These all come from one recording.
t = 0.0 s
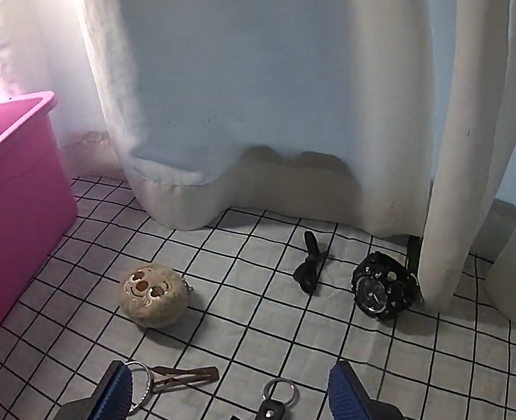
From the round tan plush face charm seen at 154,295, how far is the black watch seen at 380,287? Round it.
9 inches.
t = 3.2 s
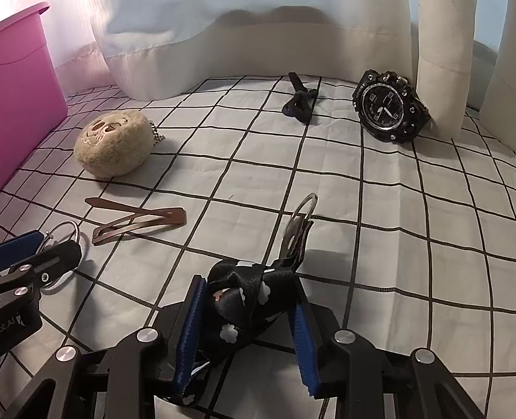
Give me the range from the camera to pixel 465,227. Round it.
6 inches.
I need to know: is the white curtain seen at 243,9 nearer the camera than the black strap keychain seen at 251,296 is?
No.
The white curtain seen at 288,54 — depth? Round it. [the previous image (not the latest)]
14 inches.
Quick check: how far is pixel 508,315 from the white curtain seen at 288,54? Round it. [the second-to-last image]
15 inches.
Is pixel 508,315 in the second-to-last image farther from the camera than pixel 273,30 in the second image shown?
Yes.
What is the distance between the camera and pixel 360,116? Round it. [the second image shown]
8 inches.
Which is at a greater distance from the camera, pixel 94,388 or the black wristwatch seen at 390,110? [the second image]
The black wristwatch seen at 390,110.
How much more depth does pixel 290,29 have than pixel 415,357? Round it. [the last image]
8 inches.
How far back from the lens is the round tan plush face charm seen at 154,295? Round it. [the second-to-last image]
13 inches.
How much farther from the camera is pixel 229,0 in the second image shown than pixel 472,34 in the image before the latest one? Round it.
2 inches.
